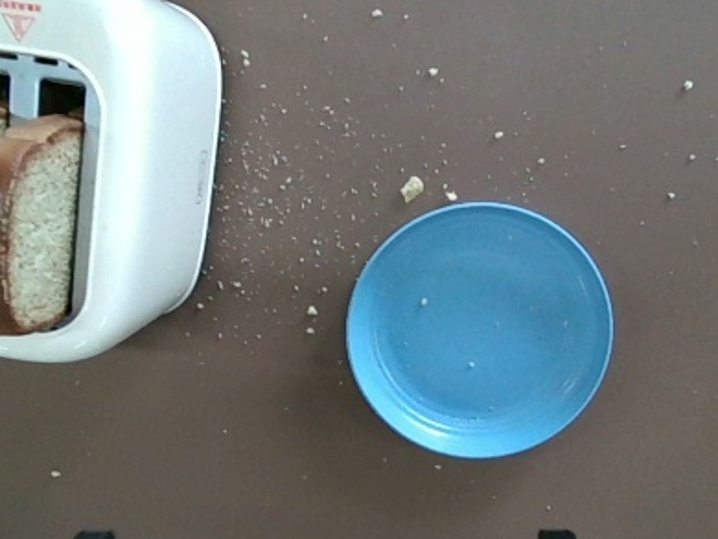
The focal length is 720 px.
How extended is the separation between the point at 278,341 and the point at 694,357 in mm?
325

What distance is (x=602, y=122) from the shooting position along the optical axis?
51.8 cm

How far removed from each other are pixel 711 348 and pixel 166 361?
42.8 centimetres

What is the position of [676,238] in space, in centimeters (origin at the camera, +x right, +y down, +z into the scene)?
(23.9, -2.4, 53.0)

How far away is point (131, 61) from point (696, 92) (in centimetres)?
38.7

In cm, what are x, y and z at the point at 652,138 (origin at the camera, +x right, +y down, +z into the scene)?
(21.5, -9.6, 51.8)

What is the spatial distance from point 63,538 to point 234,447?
17.5 cm

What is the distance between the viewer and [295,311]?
559 millimetres

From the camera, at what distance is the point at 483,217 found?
0.520 meters

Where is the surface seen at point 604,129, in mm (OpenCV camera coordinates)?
(180, -103, 519)

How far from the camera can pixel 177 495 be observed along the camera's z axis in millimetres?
595

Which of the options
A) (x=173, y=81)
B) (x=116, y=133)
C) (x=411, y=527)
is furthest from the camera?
(x=411, y=527)

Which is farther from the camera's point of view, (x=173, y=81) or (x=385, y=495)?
(x=385, y=495)

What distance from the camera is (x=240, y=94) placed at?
530mm

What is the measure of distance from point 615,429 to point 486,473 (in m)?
0.109

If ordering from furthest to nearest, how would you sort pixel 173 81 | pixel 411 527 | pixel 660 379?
pixel 411 527 → pixel 660 379 → pixel 173 81

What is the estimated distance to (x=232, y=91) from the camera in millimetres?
530

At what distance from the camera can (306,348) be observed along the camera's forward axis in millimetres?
564

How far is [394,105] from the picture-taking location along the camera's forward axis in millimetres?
525

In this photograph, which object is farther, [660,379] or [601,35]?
[660,379]

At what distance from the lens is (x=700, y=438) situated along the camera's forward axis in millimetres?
559

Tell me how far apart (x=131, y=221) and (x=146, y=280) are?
4.7cm

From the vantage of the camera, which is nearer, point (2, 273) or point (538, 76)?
point (2, 273)
